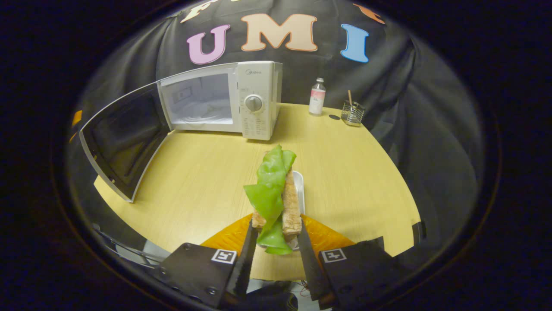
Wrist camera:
<question>What's the camera's distance to the spot at pixel (380, 173) in cm? Roughly is fine.</question>
<answer>Approximately 32 centimetres.</answer>
<question>What's the camera's distance to the spot at pixel (214, 179) in cm? Roughly is fine.</question>
<answer>Approximately 29 centimetres.</answer>
<question>What's the camera's distance to the spot at pixel (230, 136) in cm? Roughly is fine.</question>
<answer>Approximately 42 centimetres.</answer>
<question>What's the camera's distance to the spot at pixel (214, 104) in cm? Roughly is fine.</question>
<answer>Approximately 41 centimetres.</answer>
<question>What's the camera's distance to the spot at pixel (206, 187) in cm? Roughly is fine.</question>
<answer>Approximately 27 centimetres.</answer>
